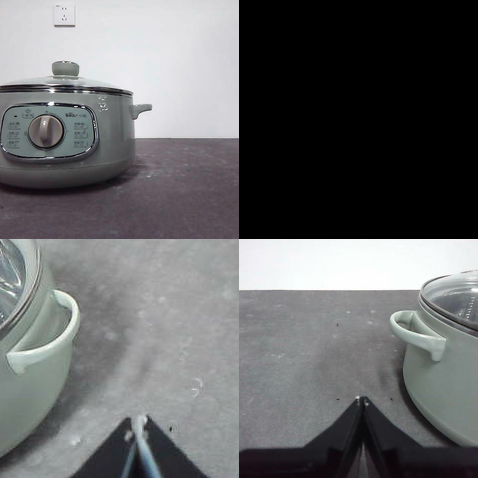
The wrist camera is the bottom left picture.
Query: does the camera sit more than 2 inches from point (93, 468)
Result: Yep.
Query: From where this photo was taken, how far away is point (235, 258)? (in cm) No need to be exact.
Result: 56 centimetres.
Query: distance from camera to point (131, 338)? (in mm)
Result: 495 millimetres.
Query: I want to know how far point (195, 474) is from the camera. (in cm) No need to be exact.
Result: 10 centimetres.
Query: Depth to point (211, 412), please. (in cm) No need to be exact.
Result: 43 centimetres.
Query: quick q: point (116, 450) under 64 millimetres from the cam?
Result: Nope.
